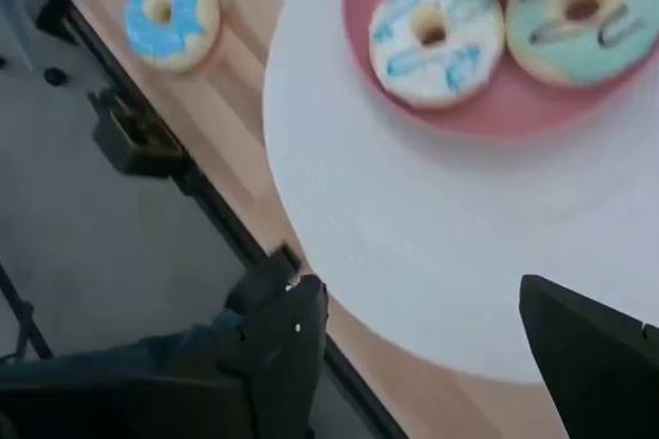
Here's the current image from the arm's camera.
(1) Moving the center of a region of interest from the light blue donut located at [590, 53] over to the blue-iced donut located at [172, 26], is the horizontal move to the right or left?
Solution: Left.
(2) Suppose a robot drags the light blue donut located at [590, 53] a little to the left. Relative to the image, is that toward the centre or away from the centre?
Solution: Toward the centre.
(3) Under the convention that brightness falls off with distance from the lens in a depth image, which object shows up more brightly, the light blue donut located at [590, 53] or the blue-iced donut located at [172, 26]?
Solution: The light blue donut.
